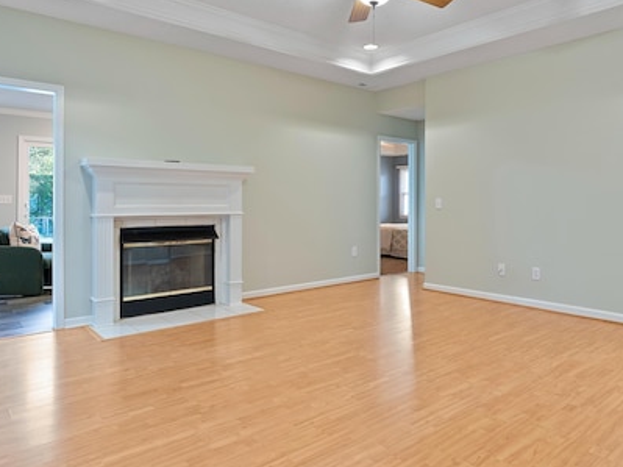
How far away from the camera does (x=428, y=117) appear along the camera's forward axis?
19.7 feet

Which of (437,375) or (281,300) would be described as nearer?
(437,375)

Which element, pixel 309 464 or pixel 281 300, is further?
pixel 281 300

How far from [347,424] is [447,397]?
0.67m

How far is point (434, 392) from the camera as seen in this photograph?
2880 millimetres

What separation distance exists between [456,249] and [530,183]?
124cm

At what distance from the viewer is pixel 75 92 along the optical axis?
4.47 meters

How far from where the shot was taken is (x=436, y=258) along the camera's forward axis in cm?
600

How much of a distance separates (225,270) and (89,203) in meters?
1.52

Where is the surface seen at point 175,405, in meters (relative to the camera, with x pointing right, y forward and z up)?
(-0.77, 2.86, -0.98)

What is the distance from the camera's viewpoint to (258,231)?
5.79 metres

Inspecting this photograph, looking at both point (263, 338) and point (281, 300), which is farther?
point (281, 300)

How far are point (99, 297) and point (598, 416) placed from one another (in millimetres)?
4065

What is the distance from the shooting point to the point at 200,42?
4.88 meters

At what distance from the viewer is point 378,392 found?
9.57ft

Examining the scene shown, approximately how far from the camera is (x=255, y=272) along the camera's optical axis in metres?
5.78

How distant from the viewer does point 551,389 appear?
2864 mm

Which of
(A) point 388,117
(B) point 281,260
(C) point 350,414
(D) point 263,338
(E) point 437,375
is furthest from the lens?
(A) point 388,117

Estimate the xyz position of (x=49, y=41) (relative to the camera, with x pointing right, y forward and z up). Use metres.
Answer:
(-2.32, 4.30, 1.72)

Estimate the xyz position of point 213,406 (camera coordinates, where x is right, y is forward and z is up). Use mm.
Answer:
(-548, 2821, -981)

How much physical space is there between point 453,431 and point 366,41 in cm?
434

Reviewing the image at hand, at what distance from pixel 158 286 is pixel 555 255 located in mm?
4131

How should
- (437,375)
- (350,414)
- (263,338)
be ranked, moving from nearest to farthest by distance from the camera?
(350,414), (437,375), (263,338)
